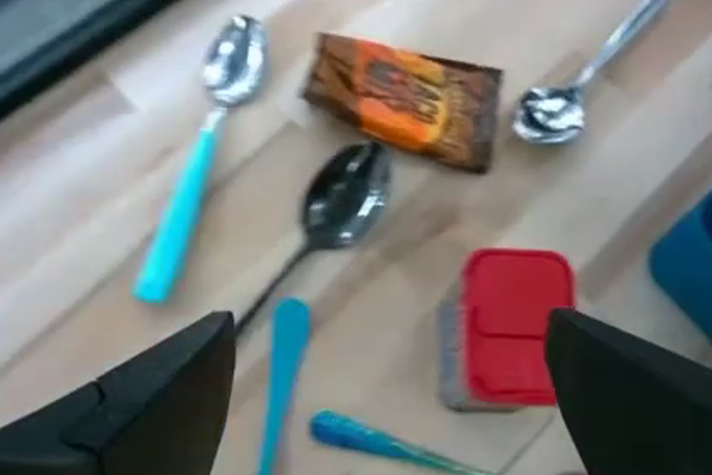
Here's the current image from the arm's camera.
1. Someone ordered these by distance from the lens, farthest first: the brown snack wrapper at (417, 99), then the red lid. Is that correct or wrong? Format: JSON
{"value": "correct"}
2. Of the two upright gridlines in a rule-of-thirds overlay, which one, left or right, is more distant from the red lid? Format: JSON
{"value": "left"}
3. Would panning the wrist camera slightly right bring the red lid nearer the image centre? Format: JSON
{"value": "yes"}
